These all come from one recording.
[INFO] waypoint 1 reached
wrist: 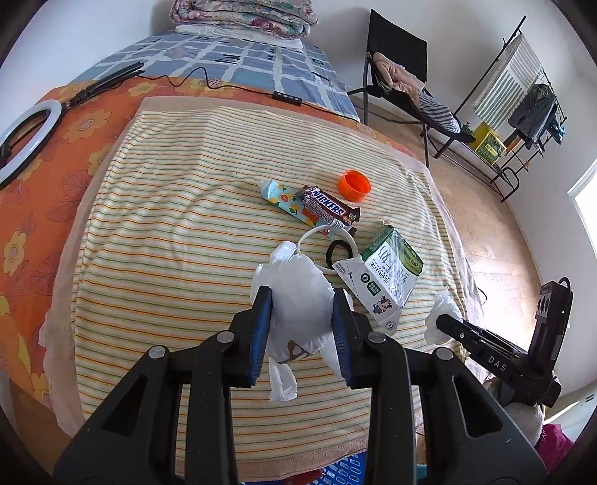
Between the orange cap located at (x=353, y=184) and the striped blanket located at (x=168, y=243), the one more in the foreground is the striped blanket.
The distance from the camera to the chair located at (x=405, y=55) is one hundred ten centimetres.
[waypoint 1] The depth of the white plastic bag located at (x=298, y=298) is eleven centimetres.
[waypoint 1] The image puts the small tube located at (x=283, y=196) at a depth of twenty-eight centimetres.
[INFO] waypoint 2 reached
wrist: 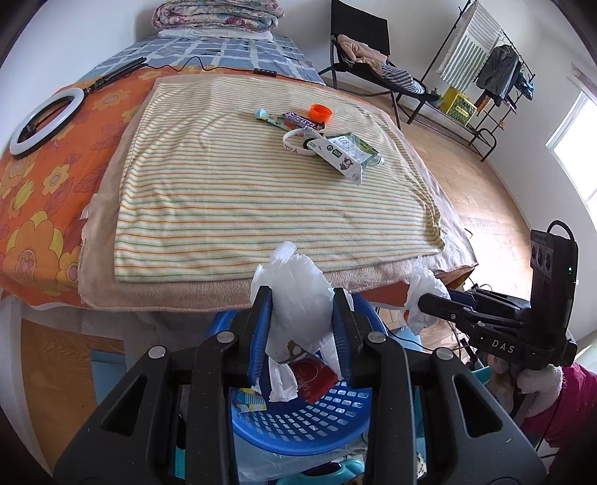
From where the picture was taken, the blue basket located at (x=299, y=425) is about twenty-seven centimetres away.
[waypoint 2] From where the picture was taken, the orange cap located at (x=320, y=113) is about forty-one centimetres away.
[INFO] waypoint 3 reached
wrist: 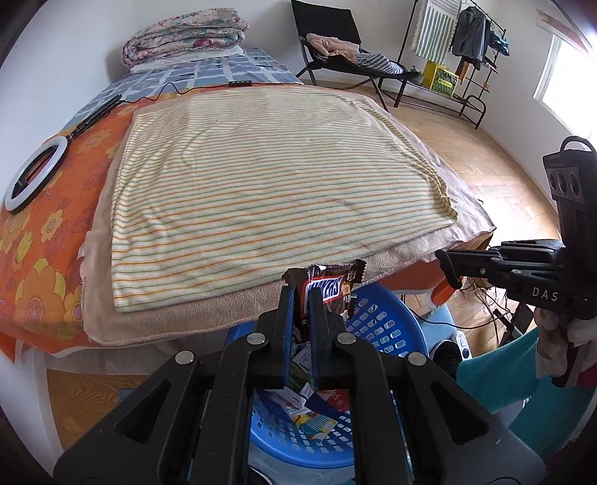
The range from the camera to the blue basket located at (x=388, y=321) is thirty centimetres.
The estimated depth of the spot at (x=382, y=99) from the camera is one hundred thirty-two centimetres.
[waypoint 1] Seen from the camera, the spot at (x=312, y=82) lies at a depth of sixty-six centimetres.
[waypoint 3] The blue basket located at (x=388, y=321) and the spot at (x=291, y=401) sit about twenty-one centimetres from each other.
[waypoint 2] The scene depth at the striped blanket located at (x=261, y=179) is thirty centimetres.
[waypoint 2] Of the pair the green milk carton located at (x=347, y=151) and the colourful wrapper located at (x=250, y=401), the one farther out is the green milk carton.
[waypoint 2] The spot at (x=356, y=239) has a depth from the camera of thirty centimetres.
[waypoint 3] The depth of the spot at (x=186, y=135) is thirty-three centimetres.
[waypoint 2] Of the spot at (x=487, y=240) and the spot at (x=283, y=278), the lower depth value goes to the spot at (x=283, y=278).
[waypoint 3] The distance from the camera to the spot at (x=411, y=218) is thirty centimetres.
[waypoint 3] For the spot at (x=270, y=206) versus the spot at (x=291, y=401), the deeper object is the spot at (x=291, y=401).
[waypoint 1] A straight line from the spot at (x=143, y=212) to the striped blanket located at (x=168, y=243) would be five centimetres long.
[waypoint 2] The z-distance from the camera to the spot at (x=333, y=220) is thirty centimetres.
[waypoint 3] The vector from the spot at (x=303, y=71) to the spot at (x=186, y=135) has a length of one hundred twenty-seven centimetres.
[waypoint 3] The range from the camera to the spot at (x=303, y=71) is one hundred twenty-two centimetres.
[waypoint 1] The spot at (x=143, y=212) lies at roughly twenty-one centimetres from the camera.
